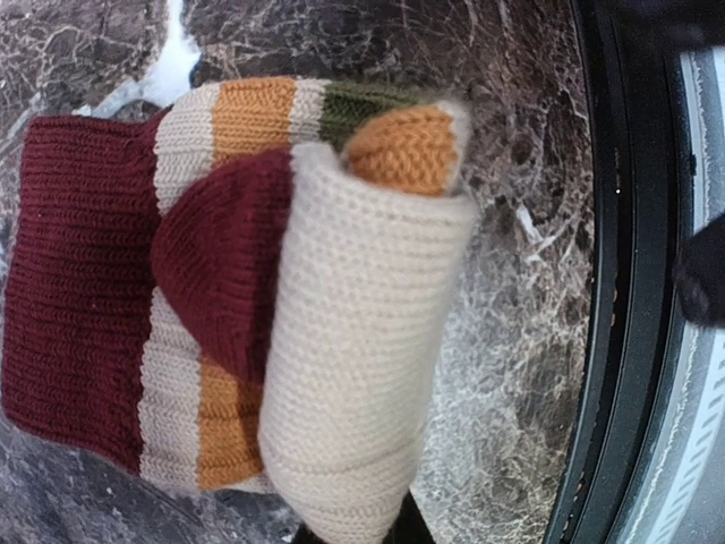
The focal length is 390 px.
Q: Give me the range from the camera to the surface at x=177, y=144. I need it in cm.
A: 6.2 cm
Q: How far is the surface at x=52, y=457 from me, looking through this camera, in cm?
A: 8.1 cm
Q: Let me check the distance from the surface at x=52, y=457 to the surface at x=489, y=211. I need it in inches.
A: 5.5 in
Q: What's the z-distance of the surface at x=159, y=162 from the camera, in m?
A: 0.063 m
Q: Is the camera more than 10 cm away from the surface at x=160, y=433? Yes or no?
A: no
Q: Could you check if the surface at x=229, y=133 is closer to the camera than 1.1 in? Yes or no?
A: no
